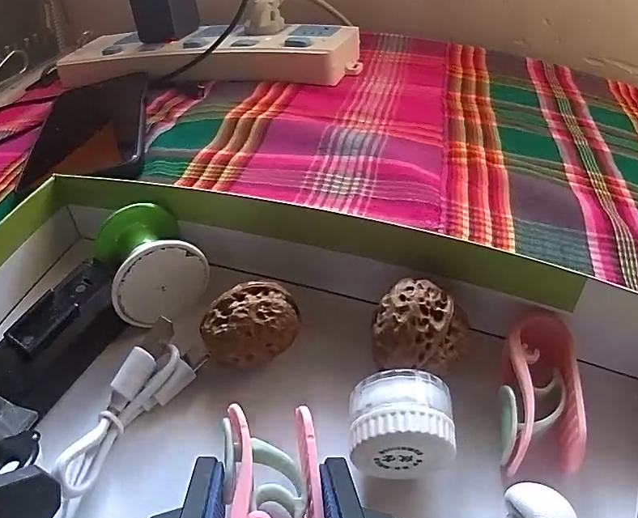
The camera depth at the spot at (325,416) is 13.9 centimeters.
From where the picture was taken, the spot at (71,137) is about 27.9 centimeters away.
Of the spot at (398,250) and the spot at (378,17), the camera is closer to the spot at (398,250).
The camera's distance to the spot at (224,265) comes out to 18.1 centimeters.
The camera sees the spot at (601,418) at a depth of 13.2 centimeters.
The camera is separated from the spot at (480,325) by 15.4 centimeters.
